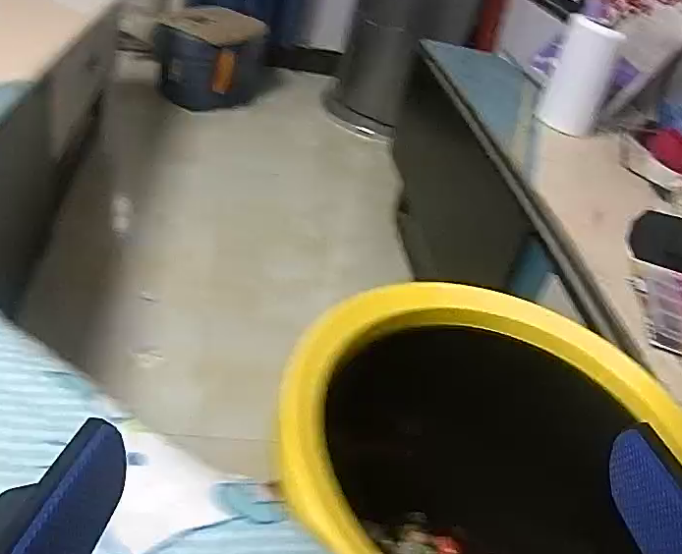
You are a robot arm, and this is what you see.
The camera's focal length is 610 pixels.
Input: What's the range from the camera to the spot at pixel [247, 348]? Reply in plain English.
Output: Somewhere near 1036 millimetres.
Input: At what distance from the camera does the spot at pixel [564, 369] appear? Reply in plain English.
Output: Around 398 millimetres.
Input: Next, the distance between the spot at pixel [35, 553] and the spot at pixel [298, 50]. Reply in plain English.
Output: That's roughly 2121 millimetres.
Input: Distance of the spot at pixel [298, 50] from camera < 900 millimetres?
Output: No.
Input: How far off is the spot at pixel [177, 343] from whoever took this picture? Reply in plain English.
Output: Its depth is about 1007 millimetres.
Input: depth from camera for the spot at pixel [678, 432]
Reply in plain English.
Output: The camera is 337 millimetres from the spot at pixel [678, 432].
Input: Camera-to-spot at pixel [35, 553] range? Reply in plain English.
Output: Approximately 72 millimetres.
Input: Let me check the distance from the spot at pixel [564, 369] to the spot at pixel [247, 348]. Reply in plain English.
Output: Estimated: 715 millimetres.
